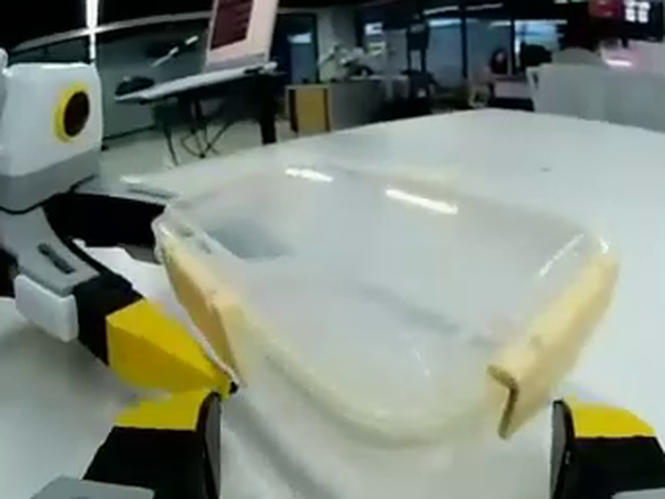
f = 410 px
Next: the point at (36, 347) or the point at (574, 213), which is closer to the camera?
the point at (36, 347)
If you stretched a string from the point at (574, 213) straight to the point at (572, 6), how long would it be, in m?
5.41 m
closer one? the point at (572, 6) / the point at (114, 115)
the point at (572, 6)
How far away from the viewer does the point at (246, 412) sit, in m?
0.16 m
Distance from camera to the point at (472, 8): does it exceed 2 m?
yes
distance from camera to the point at (131, 197), in m?
0.21 m
